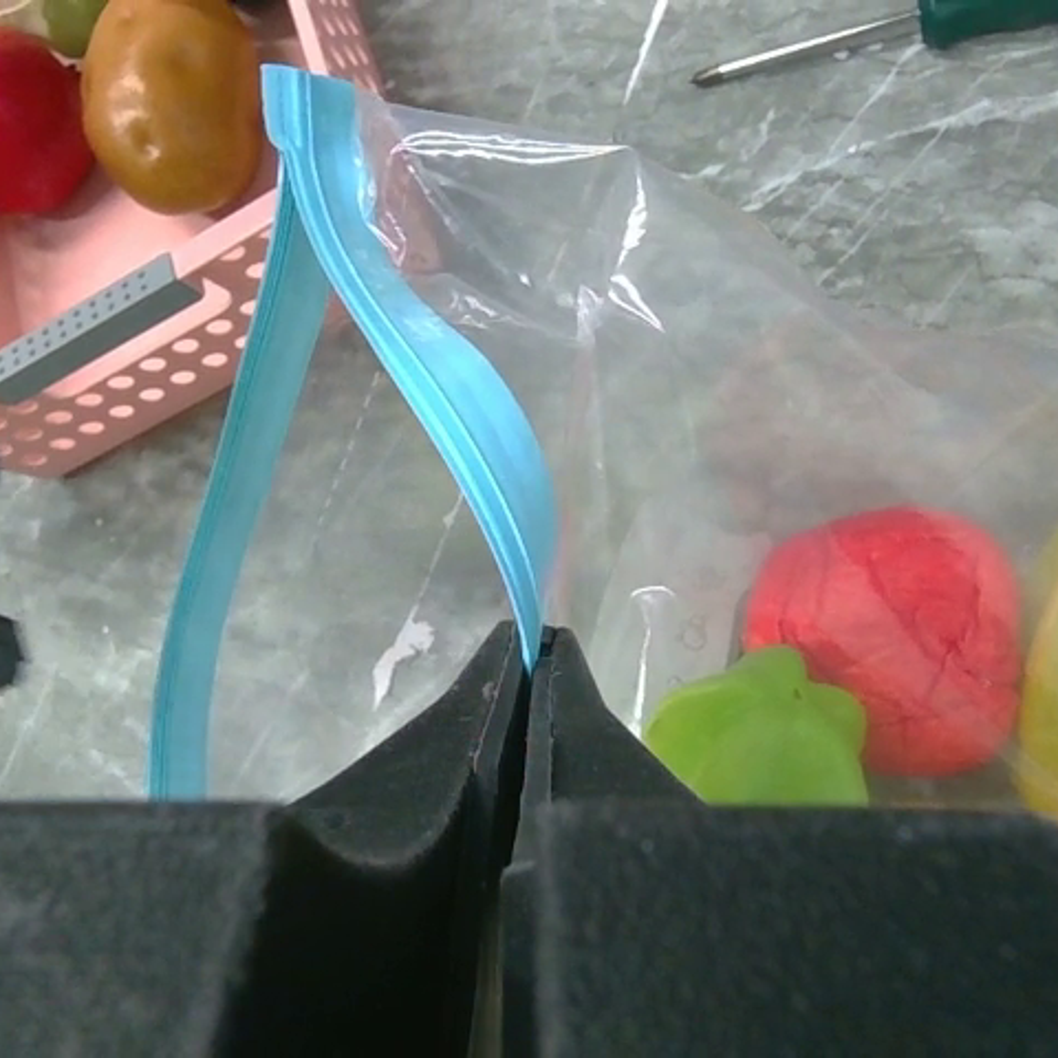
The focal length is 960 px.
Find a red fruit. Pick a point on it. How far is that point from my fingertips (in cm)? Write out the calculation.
Where the fingertips would meet: pixel (533, 645), depth ≈ 14.9 cm
Red fruit: pixel (887, 594), depth ≈ 22.8 cm
Ahead = object depth - fingertip depth = 22.8 - 14.9 = 7.9 cm
Right of the fingertips ≈ 8.1 cm
Down from the fingertips ≈ -0.2 cm
Distance = √(ahead² + right² + down²) = √(7.9² + 8.1² + (-0.2)²) = 11.3 cm
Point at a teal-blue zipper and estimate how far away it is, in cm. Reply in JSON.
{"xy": [369, 287], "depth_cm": 14.3}
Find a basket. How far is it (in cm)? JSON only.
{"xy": [56, 325], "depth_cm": 29.4}
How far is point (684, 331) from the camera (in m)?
0.304
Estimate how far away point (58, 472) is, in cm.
38.7
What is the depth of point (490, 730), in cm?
9.8
